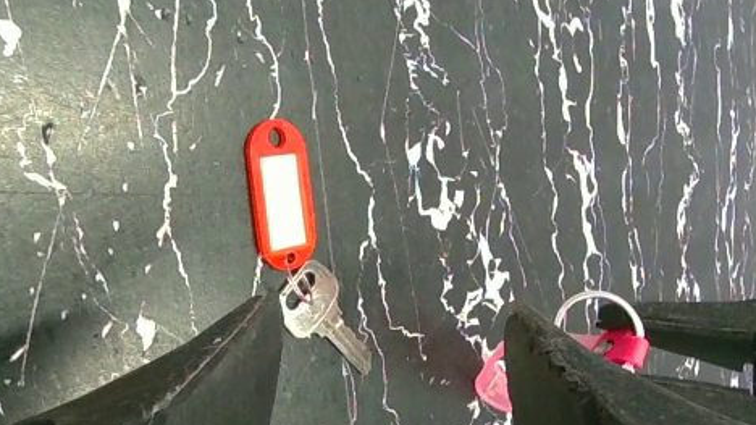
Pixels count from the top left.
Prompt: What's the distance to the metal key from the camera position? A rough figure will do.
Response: 22 cm.

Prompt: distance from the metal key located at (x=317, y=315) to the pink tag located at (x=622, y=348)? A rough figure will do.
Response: 10 cm.

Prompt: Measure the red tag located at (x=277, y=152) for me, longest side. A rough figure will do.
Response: 5 cm.

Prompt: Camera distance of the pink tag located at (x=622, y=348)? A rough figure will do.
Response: 21 cm.

